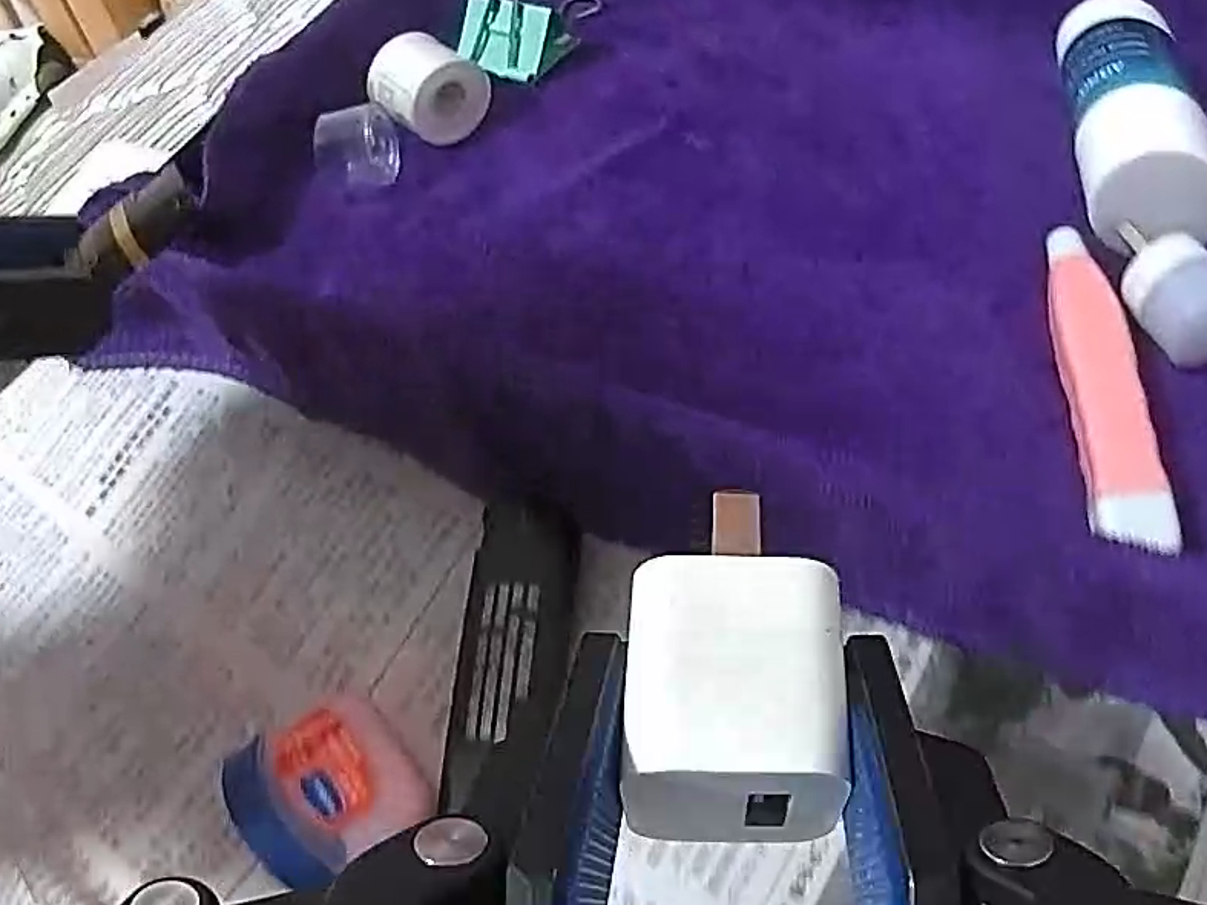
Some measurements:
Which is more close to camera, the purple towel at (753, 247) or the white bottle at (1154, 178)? the white bottle
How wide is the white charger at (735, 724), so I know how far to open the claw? 25 millimeters
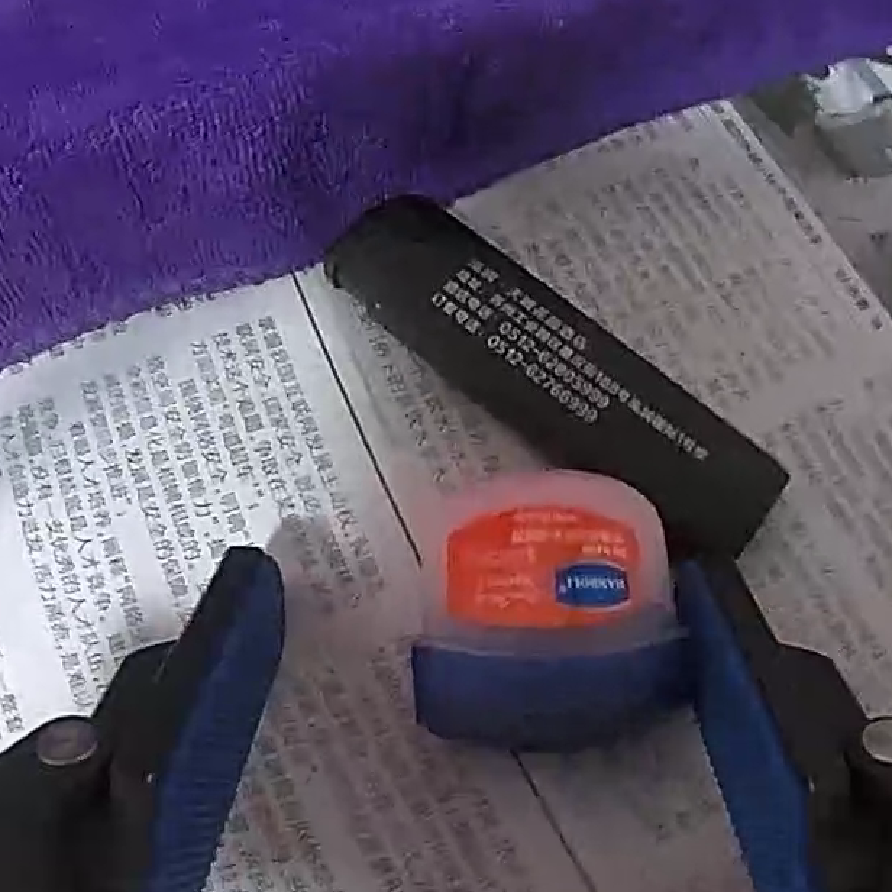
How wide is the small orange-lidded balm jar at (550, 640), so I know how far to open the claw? 31 millimeters
